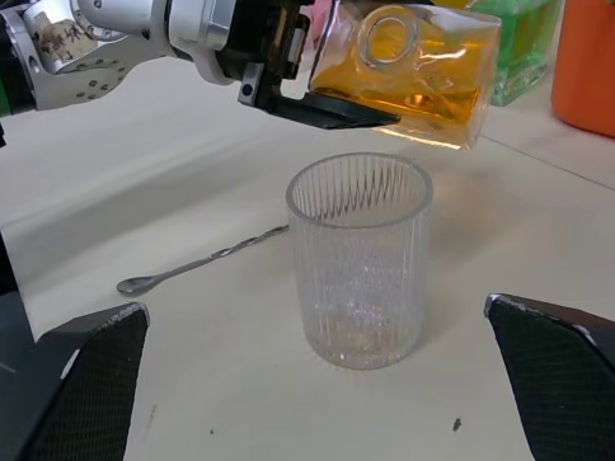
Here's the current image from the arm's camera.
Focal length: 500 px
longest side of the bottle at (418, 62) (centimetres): 9.1
